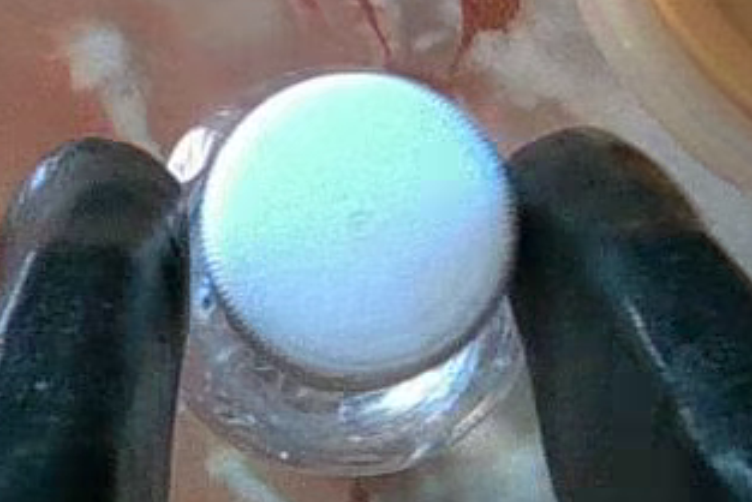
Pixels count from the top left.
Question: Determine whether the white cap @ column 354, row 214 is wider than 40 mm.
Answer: nope

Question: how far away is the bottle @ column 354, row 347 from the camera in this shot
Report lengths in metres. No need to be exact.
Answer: Around 0.08 m.

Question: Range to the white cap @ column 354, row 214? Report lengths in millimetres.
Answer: 88 mm, roughly.

